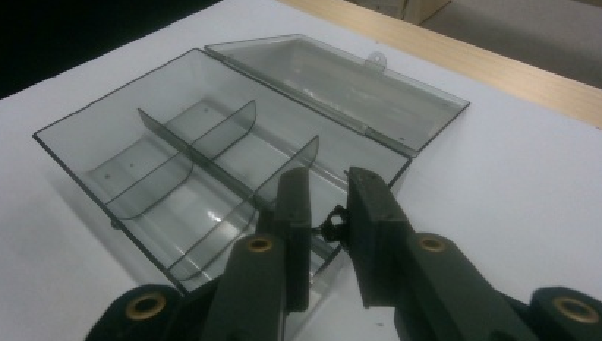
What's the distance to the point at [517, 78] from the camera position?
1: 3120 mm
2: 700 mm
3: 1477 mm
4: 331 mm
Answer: 4
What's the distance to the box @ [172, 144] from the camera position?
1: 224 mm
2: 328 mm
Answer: 1
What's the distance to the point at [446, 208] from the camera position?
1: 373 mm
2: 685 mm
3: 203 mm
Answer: 3
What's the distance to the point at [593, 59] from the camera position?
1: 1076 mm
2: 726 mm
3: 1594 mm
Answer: 3
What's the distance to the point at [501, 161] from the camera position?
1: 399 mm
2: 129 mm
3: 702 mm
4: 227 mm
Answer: 4
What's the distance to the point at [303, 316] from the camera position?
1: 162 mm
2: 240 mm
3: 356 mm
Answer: 1
